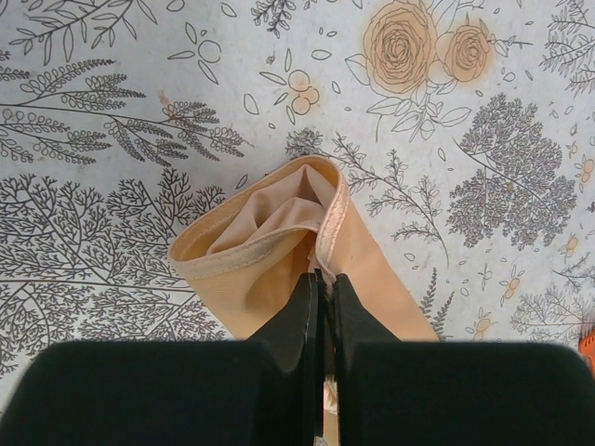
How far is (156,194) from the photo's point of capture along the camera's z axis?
0.530ft

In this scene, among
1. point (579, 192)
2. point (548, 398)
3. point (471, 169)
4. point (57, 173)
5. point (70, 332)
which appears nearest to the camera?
point (548, 398)

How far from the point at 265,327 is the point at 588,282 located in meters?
0.330

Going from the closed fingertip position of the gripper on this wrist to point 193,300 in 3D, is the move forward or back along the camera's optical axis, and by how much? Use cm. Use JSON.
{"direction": "forward", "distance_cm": 3.4}

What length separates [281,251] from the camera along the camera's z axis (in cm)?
16.1

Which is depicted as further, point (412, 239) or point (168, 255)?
point (412, 239)

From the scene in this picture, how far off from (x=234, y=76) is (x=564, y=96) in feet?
0.653

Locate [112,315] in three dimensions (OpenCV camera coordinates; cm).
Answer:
(-7.6, 3.8, 17.2)

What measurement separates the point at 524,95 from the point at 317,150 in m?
0.130

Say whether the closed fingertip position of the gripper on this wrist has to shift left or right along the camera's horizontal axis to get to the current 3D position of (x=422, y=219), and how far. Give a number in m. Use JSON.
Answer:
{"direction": "right", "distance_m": 0.058}

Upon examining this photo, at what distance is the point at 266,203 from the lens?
0.173 meters

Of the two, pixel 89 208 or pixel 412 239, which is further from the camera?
pixel 412 239

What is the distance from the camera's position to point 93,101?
144mm

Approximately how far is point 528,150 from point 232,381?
0.252 metres

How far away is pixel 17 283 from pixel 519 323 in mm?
308

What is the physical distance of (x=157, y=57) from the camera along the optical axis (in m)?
0.146

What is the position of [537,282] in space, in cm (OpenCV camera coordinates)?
(17.9, 4.5, 28.1)

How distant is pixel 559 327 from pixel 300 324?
32.0cm

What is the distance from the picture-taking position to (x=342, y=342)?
0.263ft

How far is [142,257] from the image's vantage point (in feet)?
0.551

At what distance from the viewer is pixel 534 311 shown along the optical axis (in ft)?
0.959

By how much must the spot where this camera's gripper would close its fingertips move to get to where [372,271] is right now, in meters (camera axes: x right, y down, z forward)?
(0.022, 0.002, 0.029)

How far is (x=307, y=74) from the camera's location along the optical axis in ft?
0.547

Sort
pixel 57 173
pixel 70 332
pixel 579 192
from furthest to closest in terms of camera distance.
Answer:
1. pixel 579 192
2. pixel 70 332
3. pixel 57 173

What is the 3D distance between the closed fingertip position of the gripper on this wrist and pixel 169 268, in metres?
0.070

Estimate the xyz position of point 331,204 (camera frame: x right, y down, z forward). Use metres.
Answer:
(0.013, -0.007, 0.154)

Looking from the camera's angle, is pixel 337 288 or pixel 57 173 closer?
pixel 337 288
